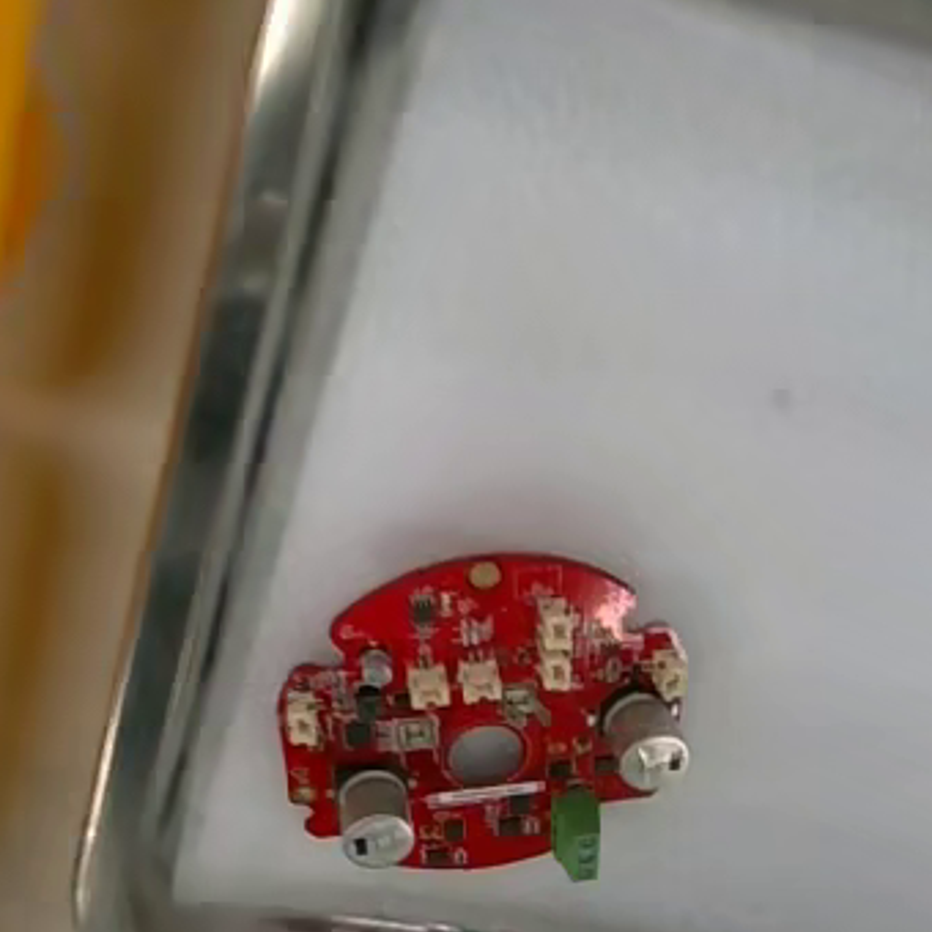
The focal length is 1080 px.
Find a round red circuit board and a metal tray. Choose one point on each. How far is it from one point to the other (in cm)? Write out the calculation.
Round red circuit board: pixel (481, 716), depth ≈ 24.1 cm
Metal tray: pixel (217, 577), depth ≈ 22.5 cm
Offset in the image plane ≈ 6.5 cm
Depth offset = 24.1 - 22.5 = 1.6 cm
Straight-line distance = √(offset in the image plane² + depth offset²) = √(6.5² + 1.6²) = 6.7 cm
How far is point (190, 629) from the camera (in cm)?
21.3
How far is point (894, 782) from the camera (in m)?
0.272
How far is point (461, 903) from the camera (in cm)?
27.2
